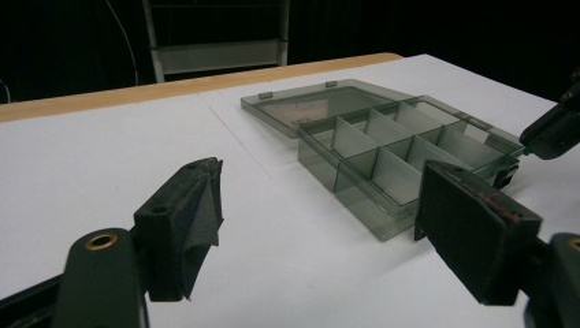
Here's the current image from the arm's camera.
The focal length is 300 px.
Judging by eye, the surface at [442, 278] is 21.2 cm from the camera.
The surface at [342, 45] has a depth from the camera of 170.0 cm.
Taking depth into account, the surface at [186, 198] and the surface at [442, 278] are 20.6 cm apart.
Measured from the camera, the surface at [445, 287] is 20.6 cm away.
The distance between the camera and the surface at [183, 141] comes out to 32.8 cm.
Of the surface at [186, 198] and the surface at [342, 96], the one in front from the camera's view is the surface at [186, 198].
